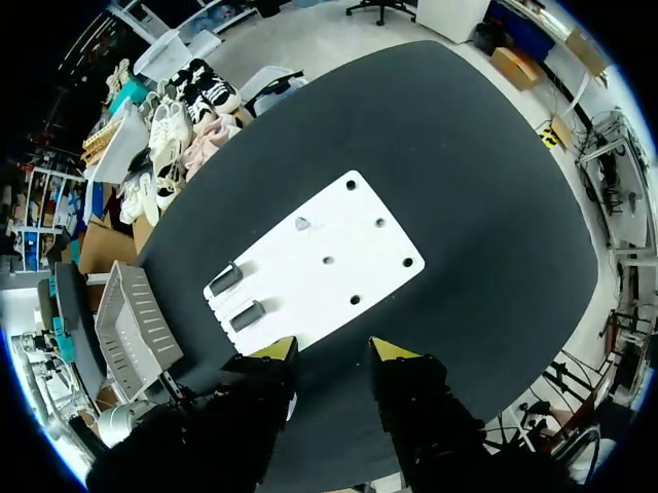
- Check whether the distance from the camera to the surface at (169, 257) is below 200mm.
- no
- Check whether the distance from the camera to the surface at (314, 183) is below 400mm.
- yes
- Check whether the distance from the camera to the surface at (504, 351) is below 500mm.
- yes
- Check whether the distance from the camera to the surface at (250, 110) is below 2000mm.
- yes
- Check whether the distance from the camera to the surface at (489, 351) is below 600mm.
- yes
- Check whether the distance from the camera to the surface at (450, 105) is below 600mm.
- yes
